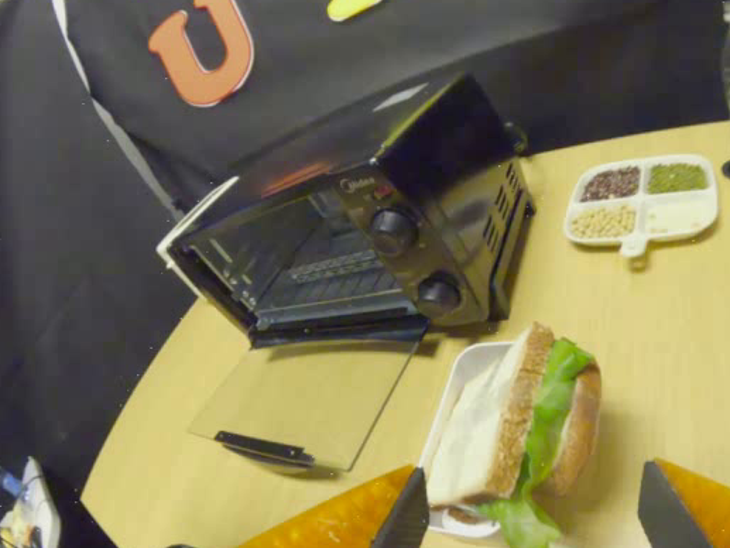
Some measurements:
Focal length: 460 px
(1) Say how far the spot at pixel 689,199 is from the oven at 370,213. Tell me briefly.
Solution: Roughly 30.4 cm.
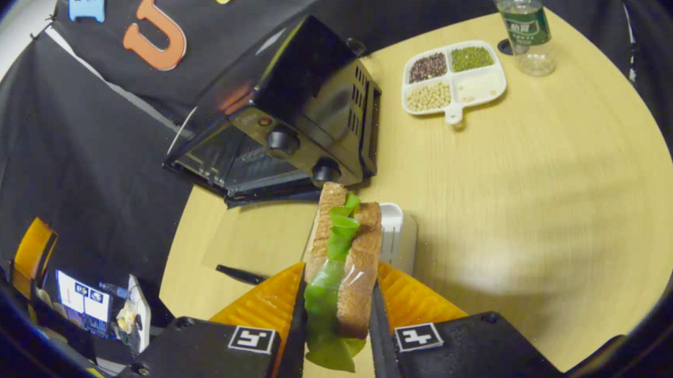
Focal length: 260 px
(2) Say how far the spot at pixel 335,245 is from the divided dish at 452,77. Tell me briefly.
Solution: Roughly 30.7 cm.
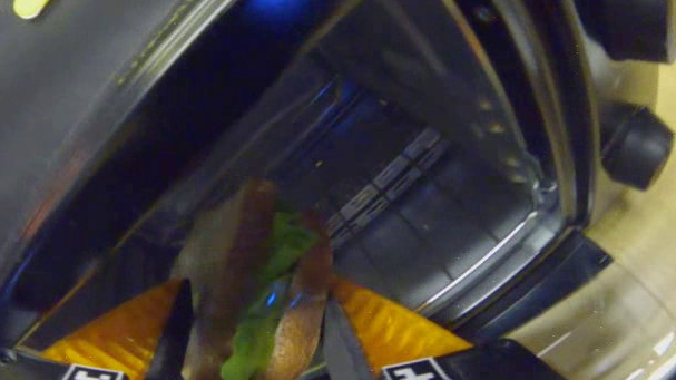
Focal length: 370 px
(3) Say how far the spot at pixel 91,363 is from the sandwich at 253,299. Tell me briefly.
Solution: Roughly 6.2 cm.
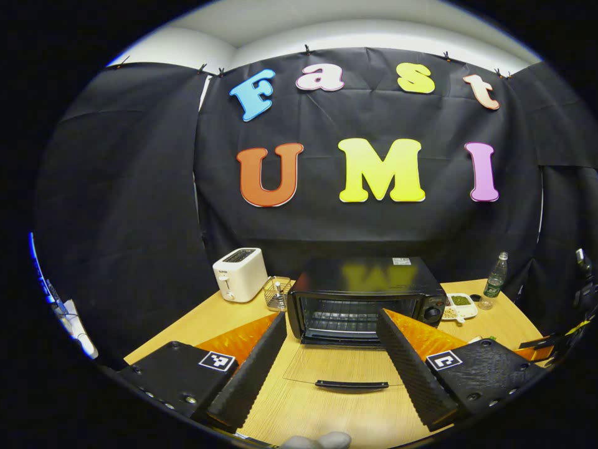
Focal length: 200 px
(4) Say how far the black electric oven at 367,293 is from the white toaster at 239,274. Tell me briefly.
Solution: Roughly 39.9 cm.
